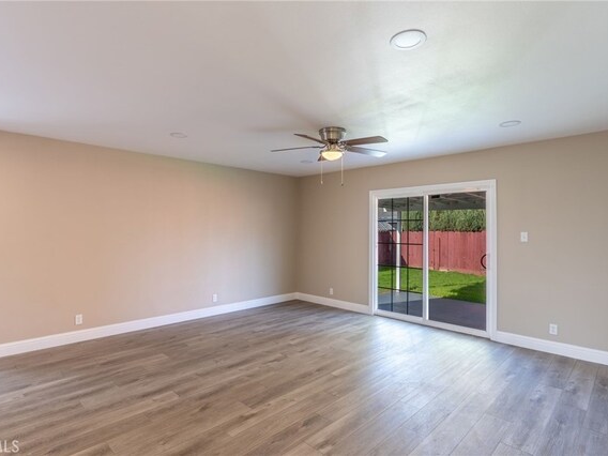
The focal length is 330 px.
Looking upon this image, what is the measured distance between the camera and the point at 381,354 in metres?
3.97

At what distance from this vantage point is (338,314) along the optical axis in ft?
19.4

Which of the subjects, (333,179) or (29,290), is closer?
(29,290)

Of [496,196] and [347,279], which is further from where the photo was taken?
[347,279]

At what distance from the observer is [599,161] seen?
12.4 ft

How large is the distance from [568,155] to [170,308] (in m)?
5.89

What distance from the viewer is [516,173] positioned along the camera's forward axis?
4363 mm

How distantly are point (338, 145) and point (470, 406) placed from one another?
2.78m

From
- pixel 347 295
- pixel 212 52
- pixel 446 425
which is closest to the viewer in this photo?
pixel 212 52

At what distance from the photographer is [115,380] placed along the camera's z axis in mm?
3207

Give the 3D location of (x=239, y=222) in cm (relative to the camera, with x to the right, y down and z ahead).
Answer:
(-123, -11, 612)

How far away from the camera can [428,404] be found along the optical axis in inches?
112

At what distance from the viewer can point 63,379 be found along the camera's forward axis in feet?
10.6

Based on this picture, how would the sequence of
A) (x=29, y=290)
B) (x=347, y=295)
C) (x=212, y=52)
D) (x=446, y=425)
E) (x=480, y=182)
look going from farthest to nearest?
(x=347, y=295) → (x=480, y=182) → (x=29, y=290) → (x=446, y=425) → (x=212, y=52)

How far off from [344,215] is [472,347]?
309 cm

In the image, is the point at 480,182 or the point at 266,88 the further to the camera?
the point at 480,182

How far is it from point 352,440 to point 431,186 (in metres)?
3.94

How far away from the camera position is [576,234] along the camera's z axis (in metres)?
3.93

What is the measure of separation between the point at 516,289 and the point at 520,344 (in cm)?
70

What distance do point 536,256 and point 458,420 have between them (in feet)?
8.68

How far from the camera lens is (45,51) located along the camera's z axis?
2.12 m

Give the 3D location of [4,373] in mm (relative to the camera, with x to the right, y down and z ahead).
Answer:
(-3124, 1512, 3340)

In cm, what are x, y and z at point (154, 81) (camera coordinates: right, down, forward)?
(-119, -116, 257)
